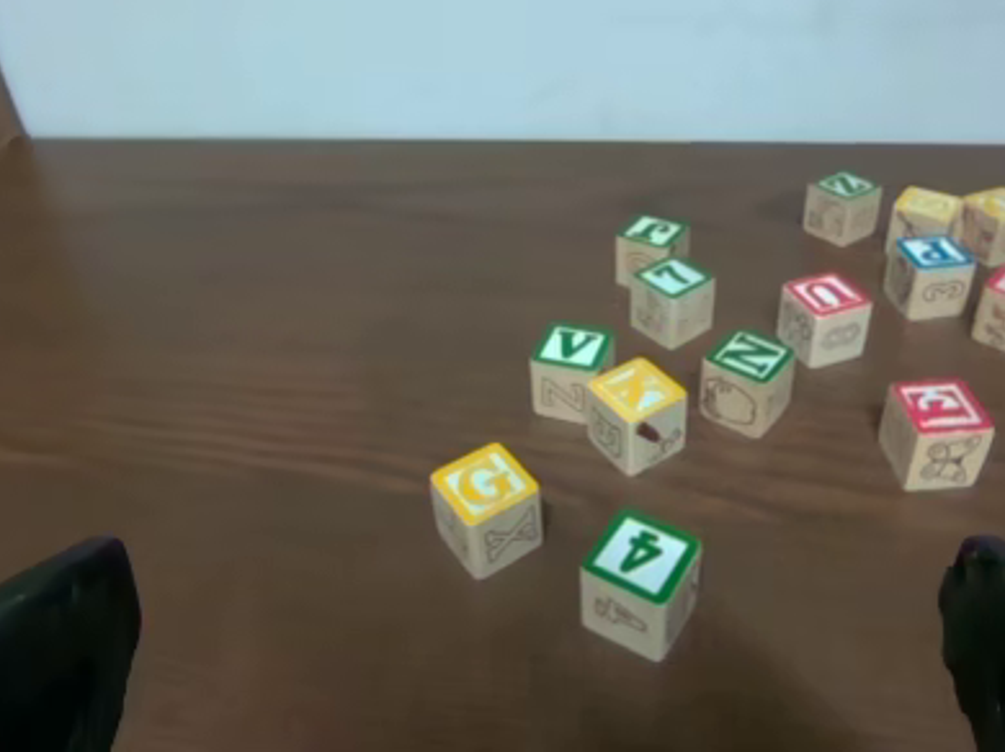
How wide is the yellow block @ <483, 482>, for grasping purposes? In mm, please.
29 millimeters
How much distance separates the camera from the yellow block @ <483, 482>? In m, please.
0.299 meters
